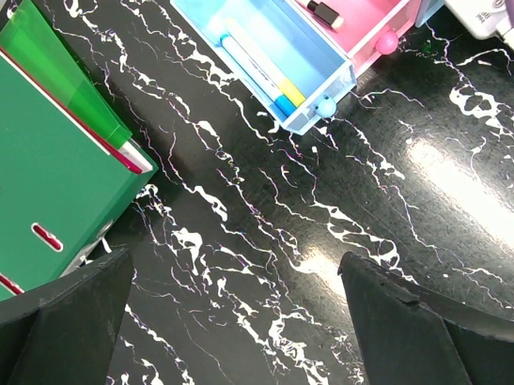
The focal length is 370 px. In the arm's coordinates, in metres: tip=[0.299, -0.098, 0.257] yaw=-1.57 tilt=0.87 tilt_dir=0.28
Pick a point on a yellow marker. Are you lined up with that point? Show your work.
Yellow marker: at (235, 30)
Where the gripper would land, going straight down: (312, 219)
Error right in the image ≈ -0.081 m
Error up in the image ≈ 0.198 m
Image right, in the arm's axes = (cos(yaw), sin(yaw)) = (cos(-1.57), sin(-1.57)) = (0.001, -1.000)
Image up, in the arm's axes = (-sin(yaw), cos(yaw)) = (1.000, 0.001)
Move = error right × image right + error up × image up = -0.081 × (0.001, -1.000) + 0.198 × (1.000, 0.001) = (0.198, 0.081) m
Target = tip + move = (0.299, -0.098) + (0.198, 0.081) = (0.497, -0.017) m
Distance to move = √(0.198² + 0.081²) = 0.214 m
Lined up (within 0.02 m)? 0.214 ≥ 0.02, so no
